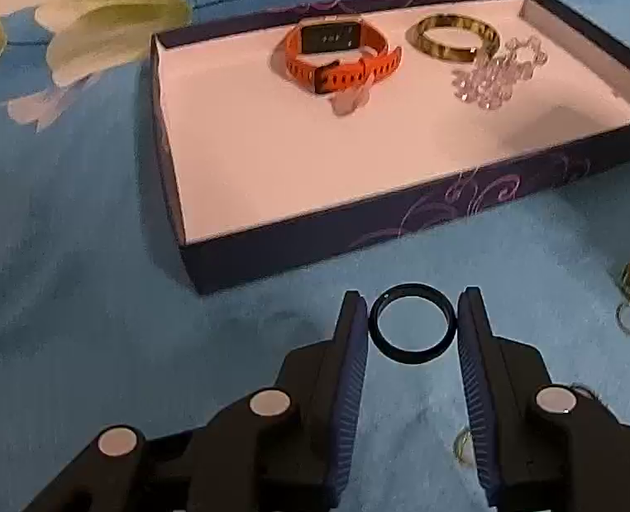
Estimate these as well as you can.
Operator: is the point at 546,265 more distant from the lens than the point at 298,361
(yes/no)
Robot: Yes.
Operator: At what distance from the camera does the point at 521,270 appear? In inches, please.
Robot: 8 inches.
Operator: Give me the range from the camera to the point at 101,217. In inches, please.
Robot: 9 inches.
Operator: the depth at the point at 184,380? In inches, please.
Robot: 7 inches.
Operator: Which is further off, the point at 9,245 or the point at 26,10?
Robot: The point at 26,10.
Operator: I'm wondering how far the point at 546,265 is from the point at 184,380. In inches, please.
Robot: 6 inches.
